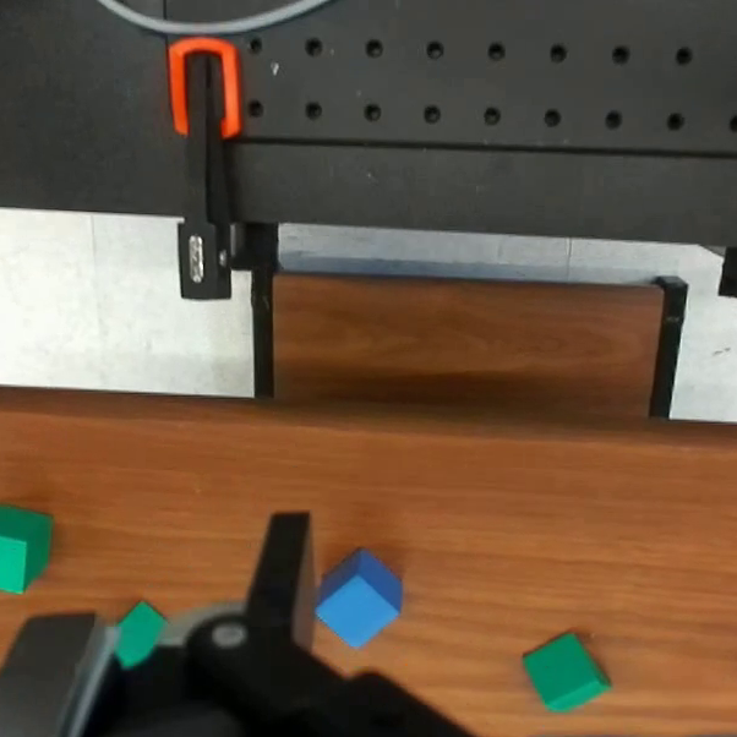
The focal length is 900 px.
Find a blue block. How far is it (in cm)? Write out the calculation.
Pixel: (361, 585)
Opposite edges: (330, 627), (387, 570)
Span in the image = √((387 - 330)² + (627 - 570)²) = 81 px
True span ≈ 3.8 cm
Depth = focal length × true span / span in the image = 900 × 3.8 / 81 = 42.2 cm
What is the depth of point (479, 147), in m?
0.397
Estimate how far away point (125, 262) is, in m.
1.193
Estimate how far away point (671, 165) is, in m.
0.394
